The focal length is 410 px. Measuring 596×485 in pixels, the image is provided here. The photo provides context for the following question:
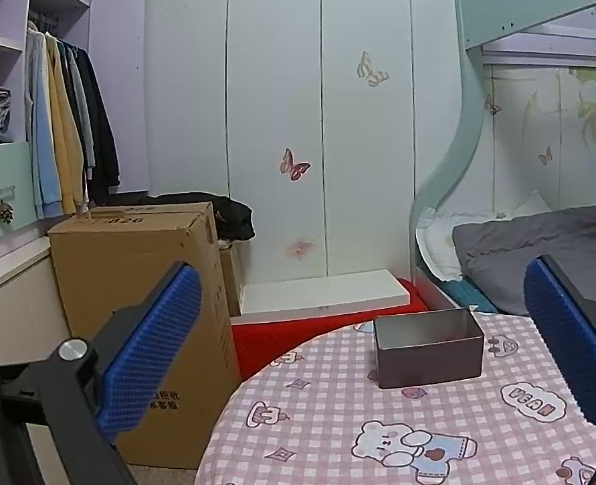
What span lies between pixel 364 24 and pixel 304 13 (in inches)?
10.27

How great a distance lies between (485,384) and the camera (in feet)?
1.625

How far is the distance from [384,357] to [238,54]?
141.4 centimetres

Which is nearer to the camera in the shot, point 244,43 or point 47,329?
point 47,329

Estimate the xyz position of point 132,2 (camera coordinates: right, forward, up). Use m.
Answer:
(-0.723, 1.397, 0.920)

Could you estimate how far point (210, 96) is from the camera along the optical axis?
1589 mm

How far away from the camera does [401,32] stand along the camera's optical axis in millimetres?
1550

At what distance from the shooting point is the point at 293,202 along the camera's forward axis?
1728mm

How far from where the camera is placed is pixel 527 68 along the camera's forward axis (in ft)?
5.268

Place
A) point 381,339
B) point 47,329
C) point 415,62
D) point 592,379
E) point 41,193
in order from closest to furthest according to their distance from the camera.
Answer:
point 592,379 < point 381,339 < point 47,329 < point 41,193 < point 415,62

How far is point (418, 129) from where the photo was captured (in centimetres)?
167.0

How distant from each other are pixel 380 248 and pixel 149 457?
4.204 ft

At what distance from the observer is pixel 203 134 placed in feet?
5.344

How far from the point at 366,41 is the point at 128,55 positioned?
1.002 metres

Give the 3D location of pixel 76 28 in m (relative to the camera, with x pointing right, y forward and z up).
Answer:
(-0.966, 1.381, 0.804)

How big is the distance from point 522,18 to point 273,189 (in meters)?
1.166

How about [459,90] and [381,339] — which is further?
[459,90]

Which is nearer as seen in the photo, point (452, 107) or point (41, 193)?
point (41, 193)

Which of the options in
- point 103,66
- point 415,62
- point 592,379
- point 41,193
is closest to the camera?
point 592,379

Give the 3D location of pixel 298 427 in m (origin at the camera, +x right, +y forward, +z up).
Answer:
(-0.008, 0.475, -0.228)

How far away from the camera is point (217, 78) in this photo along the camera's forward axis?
1571mm

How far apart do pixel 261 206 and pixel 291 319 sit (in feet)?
1.615

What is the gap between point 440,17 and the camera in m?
1.536
